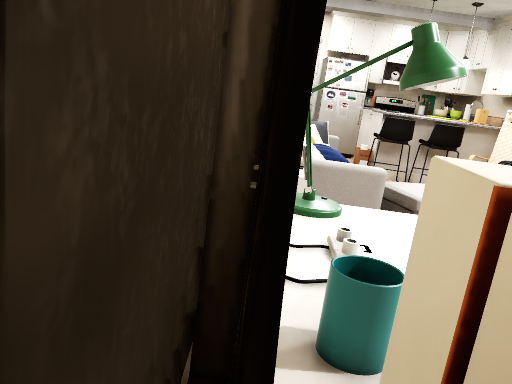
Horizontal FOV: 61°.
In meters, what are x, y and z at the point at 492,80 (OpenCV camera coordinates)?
(3.481, -1.641, 6.449)

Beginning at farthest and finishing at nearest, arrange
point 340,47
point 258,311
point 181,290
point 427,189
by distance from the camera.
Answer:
point 340,47
point 181,290
point 427,189
point 258,311

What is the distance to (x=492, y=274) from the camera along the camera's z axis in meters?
0.10

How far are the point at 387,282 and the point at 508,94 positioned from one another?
6528 mm

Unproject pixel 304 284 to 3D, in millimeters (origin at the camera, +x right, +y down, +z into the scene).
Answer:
(72, 137, 649)

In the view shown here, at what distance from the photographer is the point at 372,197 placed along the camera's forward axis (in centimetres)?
298.0

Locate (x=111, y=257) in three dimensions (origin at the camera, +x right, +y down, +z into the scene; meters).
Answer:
(-0.151, 0.068, 0.457)

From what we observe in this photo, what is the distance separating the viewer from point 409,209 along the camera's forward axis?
328.6 cm

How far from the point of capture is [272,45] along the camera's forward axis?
1.27m

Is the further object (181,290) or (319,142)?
(319,142)

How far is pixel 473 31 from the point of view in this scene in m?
7.27

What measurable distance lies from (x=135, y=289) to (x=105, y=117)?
0.28m

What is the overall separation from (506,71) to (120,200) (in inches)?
272.24

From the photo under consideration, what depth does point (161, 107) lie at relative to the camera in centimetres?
58.6

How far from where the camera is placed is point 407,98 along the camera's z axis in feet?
26.78

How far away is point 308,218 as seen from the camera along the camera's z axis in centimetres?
99.5

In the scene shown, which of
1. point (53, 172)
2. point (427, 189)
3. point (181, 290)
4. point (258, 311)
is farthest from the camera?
point (181, 290)

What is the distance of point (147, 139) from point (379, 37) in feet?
25.91

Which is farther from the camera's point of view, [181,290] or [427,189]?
[181,290]

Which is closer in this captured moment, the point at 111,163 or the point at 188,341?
the point at 111,163

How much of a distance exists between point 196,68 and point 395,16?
673.8 centimetres

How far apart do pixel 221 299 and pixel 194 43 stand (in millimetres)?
936

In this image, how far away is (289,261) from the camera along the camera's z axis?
2.390ft
